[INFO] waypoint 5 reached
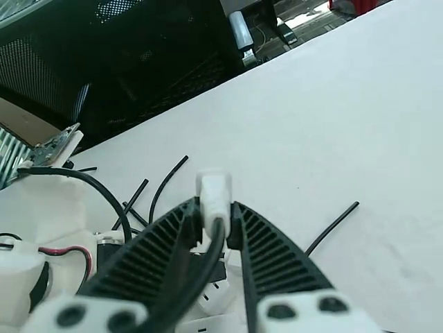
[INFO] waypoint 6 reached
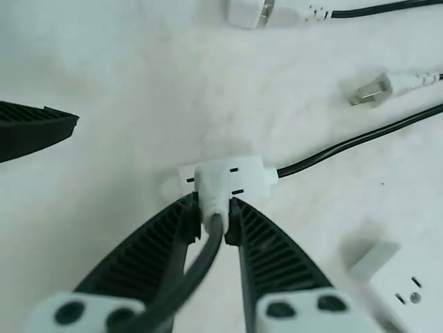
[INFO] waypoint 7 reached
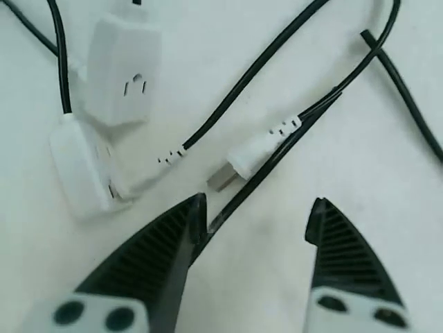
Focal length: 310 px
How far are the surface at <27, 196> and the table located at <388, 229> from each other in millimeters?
205 mm.
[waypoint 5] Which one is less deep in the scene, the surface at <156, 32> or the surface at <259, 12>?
The surface at <156, 32>.
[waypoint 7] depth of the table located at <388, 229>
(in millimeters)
147 mm.
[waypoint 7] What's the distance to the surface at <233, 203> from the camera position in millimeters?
162 mm.
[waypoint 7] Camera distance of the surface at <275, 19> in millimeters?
163 mm.
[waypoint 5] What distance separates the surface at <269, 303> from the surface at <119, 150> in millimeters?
407 mm.
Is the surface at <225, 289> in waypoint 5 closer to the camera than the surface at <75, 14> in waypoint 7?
No.
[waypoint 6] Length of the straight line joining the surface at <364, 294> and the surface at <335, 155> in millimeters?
80 mm.
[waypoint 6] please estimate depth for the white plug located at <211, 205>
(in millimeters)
129 mm.
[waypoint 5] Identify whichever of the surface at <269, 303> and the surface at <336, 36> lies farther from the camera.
The surface at <336, 36>.
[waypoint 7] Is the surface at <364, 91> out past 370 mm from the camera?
No.
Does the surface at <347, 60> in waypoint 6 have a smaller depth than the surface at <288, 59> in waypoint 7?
No.
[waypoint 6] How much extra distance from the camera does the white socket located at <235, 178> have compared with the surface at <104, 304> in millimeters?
104 mm.
